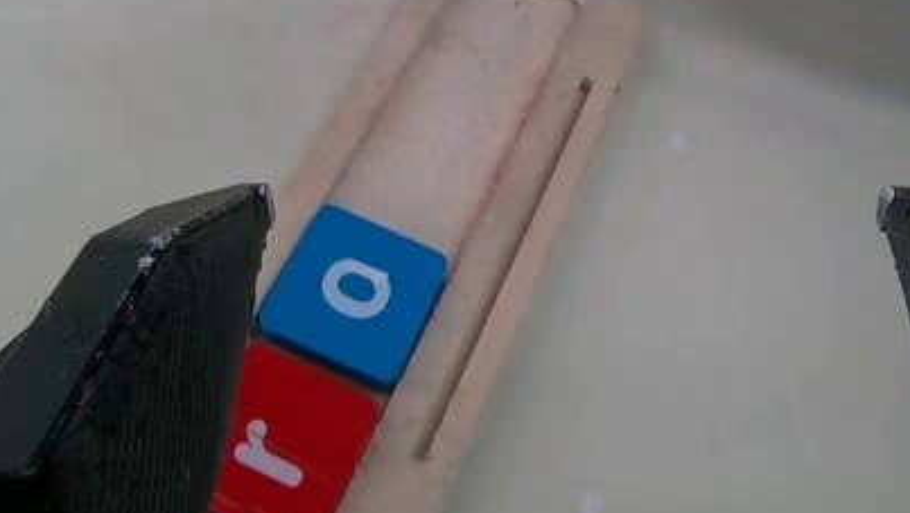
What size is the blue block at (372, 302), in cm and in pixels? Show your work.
Actual size ≈ 3.1 cm
Edges: (287, 264), (423, 325)
Size in pixels = √((423 − 287)² + (325 − 264)²) = 149 px
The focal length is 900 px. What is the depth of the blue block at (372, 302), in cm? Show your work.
Distance from the camera = focal length × actual size ÷ size in pixels = 900 × 3.1 ÷ 149 = 18.7 cm
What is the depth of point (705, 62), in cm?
24.6
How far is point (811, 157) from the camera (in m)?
0.238
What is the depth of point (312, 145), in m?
0.207
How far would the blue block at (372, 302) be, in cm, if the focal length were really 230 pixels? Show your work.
Distance from the camera = focal length × actual size ÷ size in pixels = 230 × 3.1 ÷ 149 = 4.8 cm
